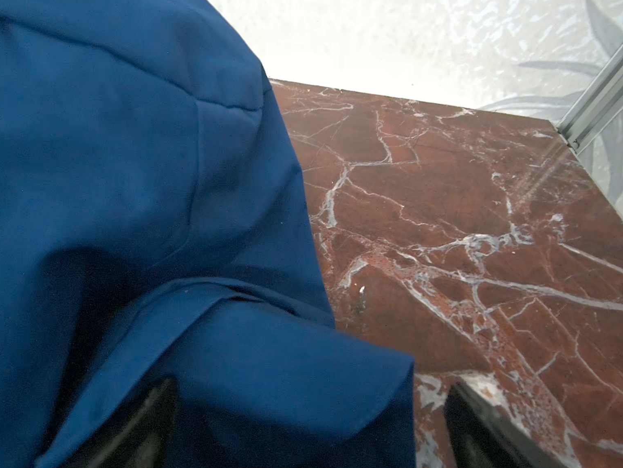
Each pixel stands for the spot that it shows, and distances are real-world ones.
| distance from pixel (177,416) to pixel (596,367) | 24.2 cm. |
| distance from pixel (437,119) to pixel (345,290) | 26.1 cm. |
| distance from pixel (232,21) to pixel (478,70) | 33.0 cm. |
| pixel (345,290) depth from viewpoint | 19.2 cm. |
